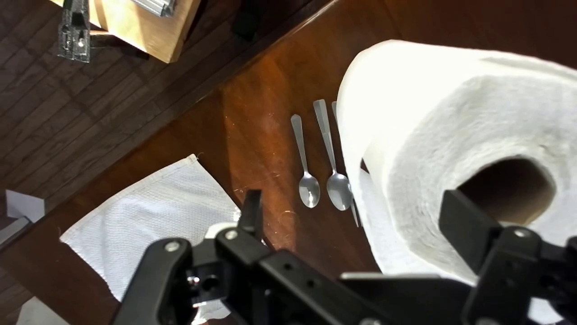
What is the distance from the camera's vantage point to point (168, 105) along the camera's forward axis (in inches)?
48.16

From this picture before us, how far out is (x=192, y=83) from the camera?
1.18 m

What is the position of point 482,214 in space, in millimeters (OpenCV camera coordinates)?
(75, 19, 130)

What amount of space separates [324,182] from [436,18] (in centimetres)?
24.5

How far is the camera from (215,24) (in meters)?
1.08

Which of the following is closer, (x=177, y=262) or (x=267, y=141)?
(x=177, y=262)

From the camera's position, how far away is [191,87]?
1.18 metres

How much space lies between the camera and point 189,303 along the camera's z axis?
4.41 inches

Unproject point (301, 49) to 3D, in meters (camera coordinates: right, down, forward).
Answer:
(0.012, -0.143, 0.409)

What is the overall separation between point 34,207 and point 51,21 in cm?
81.6

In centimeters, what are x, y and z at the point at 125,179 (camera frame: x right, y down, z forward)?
(-24.7, 2.1, 49.3)

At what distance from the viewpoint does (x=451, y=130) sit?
15.2cm

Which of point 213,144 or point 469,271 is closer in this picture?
point 469,271

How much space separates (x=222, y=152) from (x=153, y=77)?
0.87 meters

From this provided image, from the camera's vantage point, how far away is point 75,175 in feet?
4.54

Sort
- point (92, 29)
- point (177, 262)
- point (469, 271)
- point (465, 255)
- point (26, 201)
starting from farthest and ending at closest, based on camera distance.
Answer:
1. point (26, 201)
2. point (92, 29)
3. point (469, 271)
4. point (465, 255)
5. point (177, 262)

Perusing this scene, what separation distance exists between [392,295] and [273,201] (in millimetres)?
407

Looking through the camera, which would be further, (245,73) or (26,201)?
(26,201)

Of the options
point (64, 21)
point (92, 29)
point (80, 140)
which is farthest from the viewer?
point (80, 140)

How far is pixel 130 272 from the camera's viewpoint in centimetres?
55.8

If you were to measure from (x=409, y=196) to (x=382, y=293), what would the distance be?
8.6 cm

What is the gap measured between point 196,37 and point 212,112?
781 millimetres

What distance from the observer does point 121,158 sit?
482 millimetres
